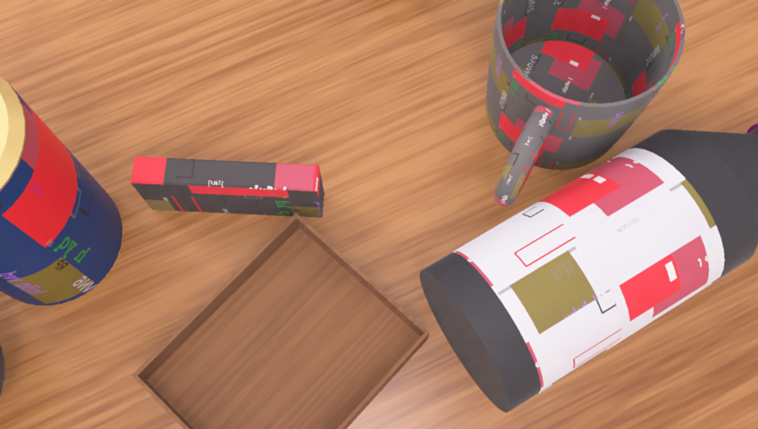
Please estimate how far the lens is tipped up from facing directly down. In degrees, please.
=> 19
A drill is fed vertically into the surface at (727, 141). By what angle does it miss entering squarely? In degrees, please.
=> 40
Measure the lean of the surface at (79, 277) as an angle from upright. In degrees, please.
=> 0
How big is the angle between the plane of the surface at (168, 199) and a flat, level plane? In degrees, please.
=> 90
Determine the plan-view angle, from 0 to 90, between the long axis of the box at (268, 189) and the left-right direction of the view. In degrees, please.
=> 3
